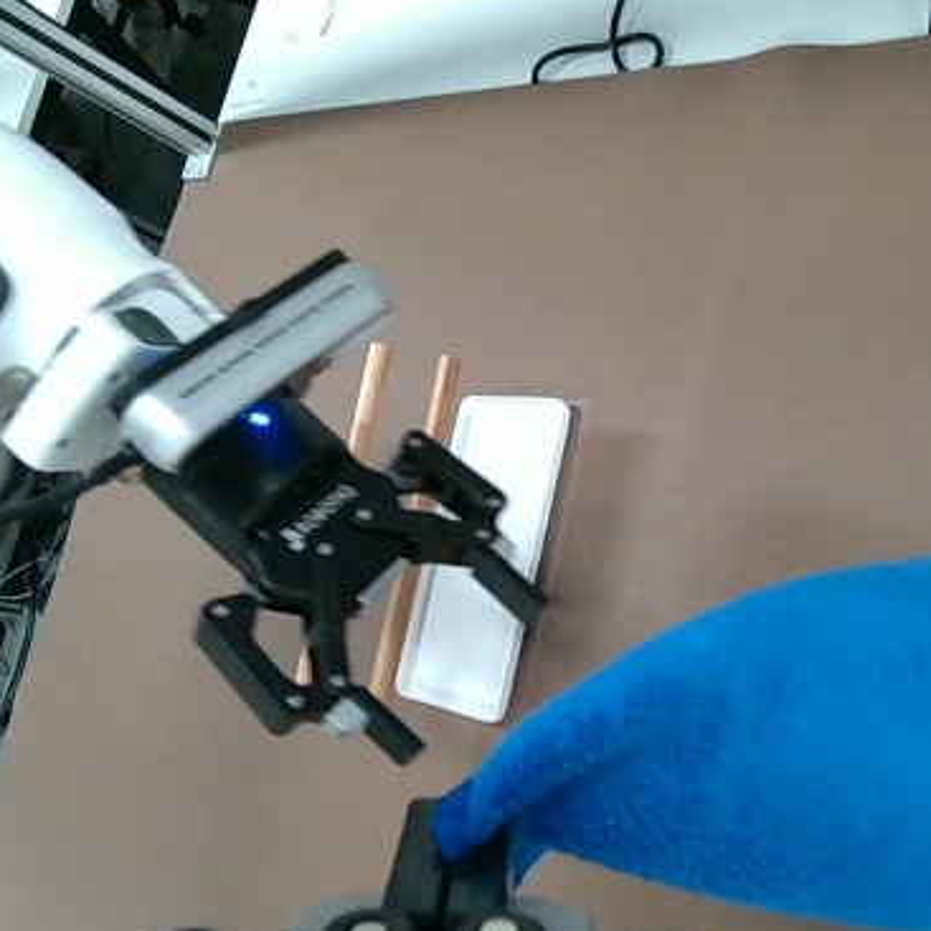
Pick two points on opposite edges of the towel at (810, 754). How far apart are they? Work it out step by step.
Real size ≈ 7.4 cm
Edge pixels: (788, 912), (837, 571)
Size in the image = √((837 − 788)² + (912 − 571)²) = 345 px
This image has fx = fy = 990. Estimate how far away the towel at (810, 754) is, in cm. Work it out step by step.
Distance = focal length × real size / size in the image = 990 × 7.4 / 345 = 21.2 cm
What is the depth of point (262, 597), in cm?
45.7
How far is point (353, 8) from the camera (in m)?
1.058
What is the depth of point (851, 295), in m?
0.620
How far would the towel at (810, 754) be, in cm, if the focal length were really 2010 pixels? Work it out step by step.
Distance = focal length × real size / size in the image = 2010 × 7.4 / 345 = 43.1 cm
